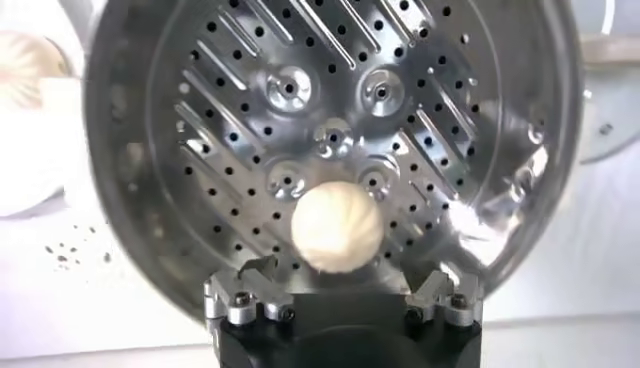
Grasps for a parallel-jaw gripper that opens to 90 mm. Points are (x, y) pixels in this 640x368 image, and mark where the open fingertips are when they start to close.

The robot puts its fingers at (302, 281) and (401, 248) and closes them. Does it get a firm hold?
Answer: No

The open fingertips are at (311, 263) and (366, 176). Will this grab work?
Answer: Yes

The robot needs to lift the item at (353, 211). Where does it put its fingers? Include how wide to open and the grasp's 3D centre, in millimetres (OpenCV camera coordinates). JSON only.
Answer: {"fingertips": [[283, 237], [388, 207]], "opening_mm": 90, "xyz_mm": [10, 28, 273]}

